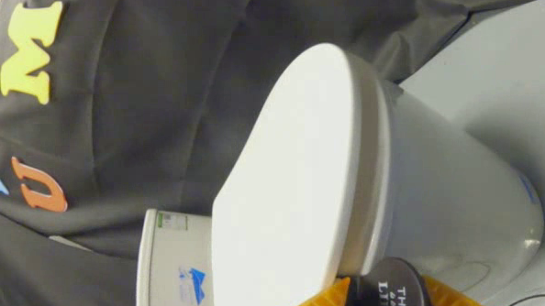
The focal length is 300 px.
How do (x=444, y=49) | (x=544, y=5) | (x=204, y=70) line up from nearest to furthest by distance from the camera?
1. (x=544, y=5)
2. (x=444, y=49)
3. (x=204, y=70)

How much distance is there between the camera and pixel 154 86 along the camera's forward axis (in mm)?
877

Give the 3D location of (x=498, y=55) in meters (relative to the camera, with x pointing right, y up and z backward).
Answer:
(0.497, 0.280, -0.504)

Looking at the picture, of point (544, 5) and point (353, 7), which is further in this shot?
point (353, 7)

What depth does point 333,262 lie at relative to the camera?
0.160 metres

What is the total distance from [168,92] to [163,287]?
0.658 meters

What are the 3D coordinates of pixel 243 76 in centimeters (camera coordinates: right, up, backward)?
(-10.4, 26.7, -89.9)

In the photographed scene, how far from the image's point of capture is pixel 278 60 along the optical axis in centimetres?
87.1

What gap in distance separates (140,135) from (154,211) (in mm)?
476

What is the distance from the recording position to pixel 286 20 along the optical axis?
78.4 cm

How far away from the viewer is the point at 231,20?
77.1cm

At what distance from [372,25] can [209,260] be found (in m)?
0.825

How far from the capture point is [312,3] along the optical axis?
29.11 inches

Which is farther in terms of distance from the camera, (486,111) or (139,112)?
(139,112)

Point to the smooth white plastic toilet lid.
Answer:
[292, 197]

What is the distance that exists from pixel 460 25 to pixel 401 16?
17.8 cm

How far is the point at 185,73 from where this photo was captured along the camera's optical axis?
2.843 ft

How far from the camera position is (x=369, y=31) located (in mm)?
792
